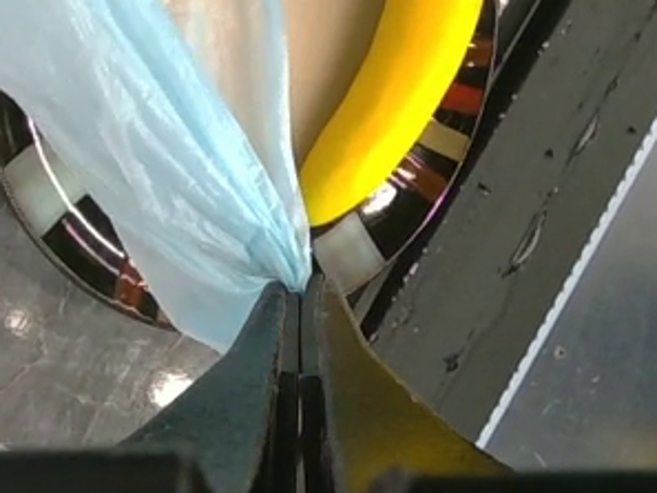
Question: Do you think the spot at (173, 233) or the spot at (441, 259) is closer to the camera? Tell me briefly.
Answer: the spot at (173, 233)

Question: Do you think the spot at (328, 158) or the spot at (523, 131) is closer to the camera? Tell me briefly.
Answer: the spot at (328, 158)

Question: Do you think the spot at (317, 337) or the spot at (224, 43) is closer to the camera? Tell me briefly.
Answer: the spot at (317, 337)

Question: From where this photo was taken, how far away is the spot at (496, 177), in cm? Round it. Tell me briefly.
Answer: That's 45 centimeters.

Question: What's the straight distance from the spot at (317, 337) over to the spot at (224, 43), in cm? Round it. Tell me briefly.
Answer: About 6 centimeters apart.

Question: what is distance between the spot at (441, 259) and the spot at (523, 131)
I need it in cm. Round it. Tell me briefly.
Answer: Around 8 centimeters.

